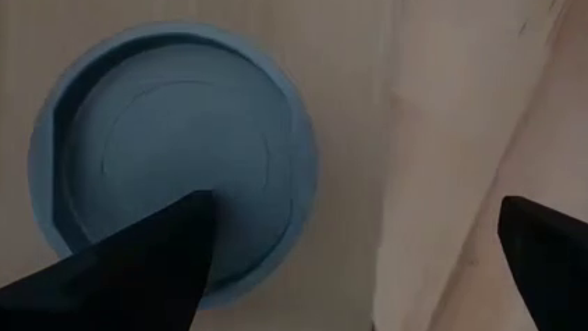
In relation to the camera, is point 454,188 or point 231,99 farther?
point 454,188

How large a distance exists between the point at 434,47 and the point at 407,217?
105 millimetres

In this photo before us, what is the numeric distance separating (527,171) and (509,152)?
0.02 meters

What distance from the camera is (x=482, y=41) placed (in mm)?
263

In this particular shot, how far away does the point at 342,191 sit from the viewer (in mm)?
127

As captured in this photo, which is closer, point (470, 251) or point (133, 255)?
point (133, 255)

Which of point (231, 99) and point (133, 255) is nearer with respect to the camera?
point (133, 255)

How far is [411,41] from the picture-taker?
0.873ft

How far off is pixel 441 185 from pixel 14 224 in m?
0.22

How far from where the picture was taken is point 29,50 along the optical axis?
0.13m

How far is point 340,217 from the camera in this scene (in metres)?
0.13

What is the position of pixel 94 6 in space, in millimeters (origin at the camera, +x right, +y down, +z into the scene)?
(-55, -45, 127)

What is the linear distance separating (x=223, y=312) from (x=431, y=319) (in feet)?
0.63

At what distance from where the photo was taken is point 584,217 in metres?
0.27

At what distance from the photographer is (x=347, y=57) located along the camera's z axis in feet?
0.41

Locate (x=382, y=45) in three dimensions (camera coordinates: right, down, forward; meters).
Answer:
(0.025, -0.034, 0.123)

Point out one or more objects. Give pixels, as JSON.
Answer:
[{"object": "blue-top can", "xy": [169, 159]}]

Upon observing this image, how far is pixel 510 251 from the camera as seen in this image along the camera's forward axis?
4.05 inches
